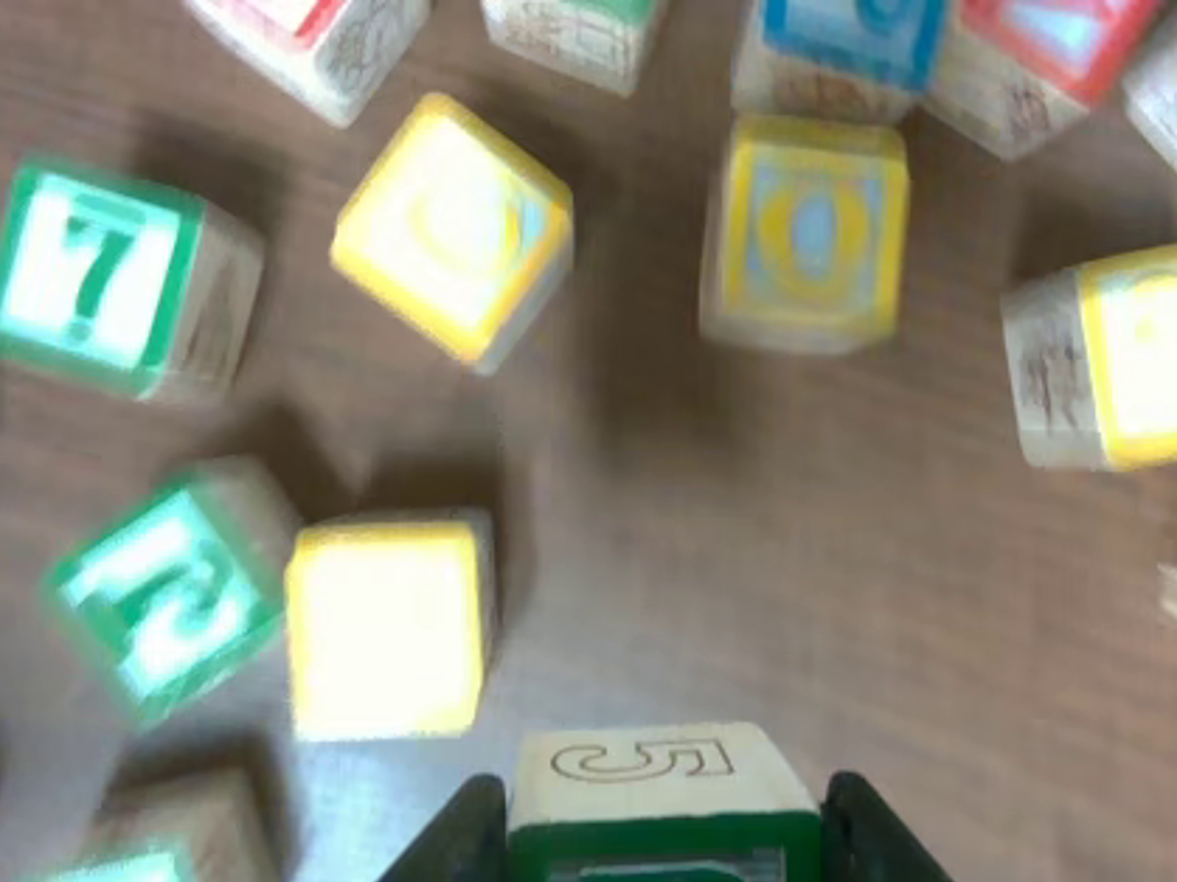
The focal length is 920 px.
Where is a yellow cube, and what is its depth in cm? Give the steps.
Location: (456, 214)
Edges: (400, 312), (520, 153)
Size in pixels = √((520 - 400)² + (312 - 153)²) = 199 px
Real size ≈ 3.2 cm
Distance from the camera = focal length × real size / size in pixels = 920 × 3.2 / 199 = 14.8 cm
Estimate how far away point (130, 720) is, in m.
0.18
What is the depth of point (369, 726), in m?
0.15
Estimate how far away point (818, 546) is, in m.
0.19
